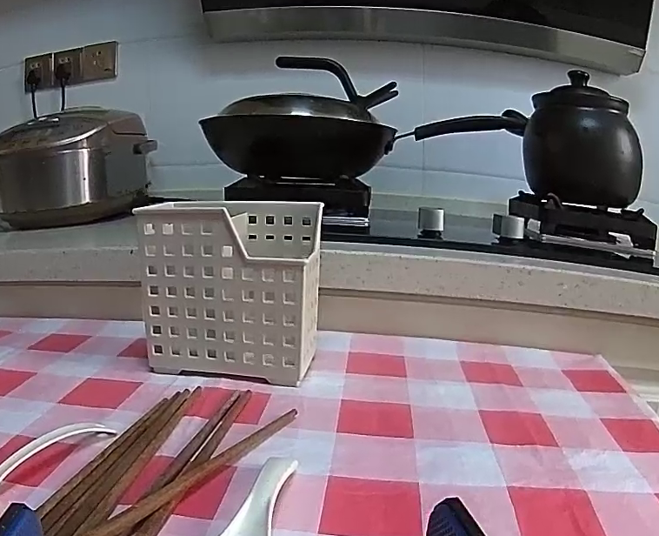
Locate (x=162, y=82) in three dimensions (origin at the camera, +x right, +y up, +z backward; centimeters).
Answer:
(-36.0, 43.7, -113.5)

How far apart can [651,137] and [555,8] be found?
0.387 m

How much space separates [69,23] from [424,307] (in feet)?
3.655

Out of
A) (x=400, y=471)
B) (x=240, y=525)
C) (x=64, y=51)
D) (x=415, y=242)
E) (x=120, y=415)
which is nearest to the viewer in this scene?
(x=240, y=525)

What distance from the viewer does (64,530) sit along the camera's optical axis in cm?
22.7

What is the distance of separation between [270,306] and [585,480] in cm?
27.4

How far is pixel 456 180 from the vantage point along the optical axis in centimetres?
113.3

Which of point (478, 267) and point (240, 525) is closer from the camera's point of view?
point (240, 525)

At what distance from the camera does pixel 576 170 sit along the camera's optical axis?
0.765 m

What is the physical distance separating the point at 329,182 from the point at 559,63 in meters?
0.673

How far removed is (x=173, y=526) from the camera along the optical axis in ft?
0.814

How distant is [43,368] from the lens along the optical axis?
0.453m

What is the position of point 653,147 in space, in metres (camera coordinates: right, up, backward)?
(0.764, 0.313, -1.075)

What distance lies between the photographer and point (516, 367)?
1.700 ft

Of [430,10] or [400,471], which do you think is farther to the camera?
[430,10]

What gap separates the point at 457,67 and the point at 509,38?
14.0 centimetres

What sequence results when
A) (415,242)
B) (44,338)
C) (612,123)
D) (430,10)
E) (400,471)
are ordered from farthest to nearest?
(430,10) > (612,123) > (415,242) > (44,338) > (400,471)

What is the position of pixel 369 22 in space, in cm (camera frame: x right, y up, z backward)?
(9.6, 49.5, -99.9)

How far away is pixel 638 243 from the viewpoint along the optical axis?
0.748m

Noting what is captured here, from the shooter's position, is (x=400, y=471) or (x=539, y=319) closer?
(x=400, y=471)

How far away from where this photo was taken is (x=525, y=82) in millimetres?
1078

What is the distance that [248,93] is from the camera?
1.130m

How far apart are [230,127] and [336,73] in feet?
0.674
